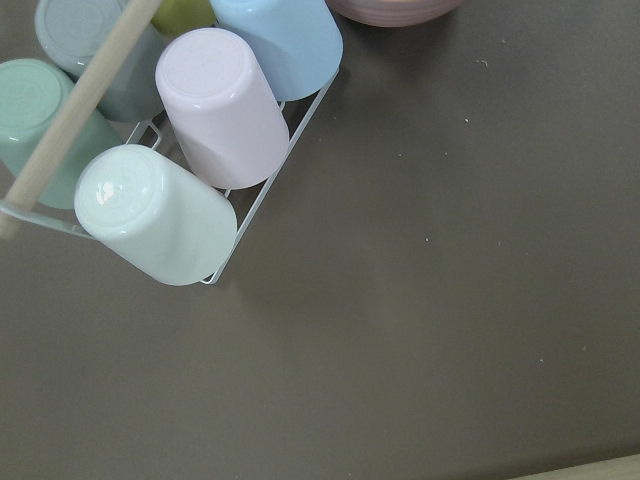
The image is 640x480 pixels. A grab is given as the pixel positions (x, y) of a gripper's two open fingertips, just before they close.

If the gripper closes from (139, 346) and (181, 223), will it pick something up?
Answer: No

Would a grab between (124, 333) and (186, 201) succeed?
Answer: No

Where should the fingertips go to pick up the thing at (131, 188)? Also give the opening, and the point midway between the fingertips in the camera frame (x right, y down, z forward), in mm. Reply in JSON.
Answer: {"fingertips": [[127, 279], [189, 150]], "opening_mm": 85, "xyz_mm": [-97, -17, 279]}

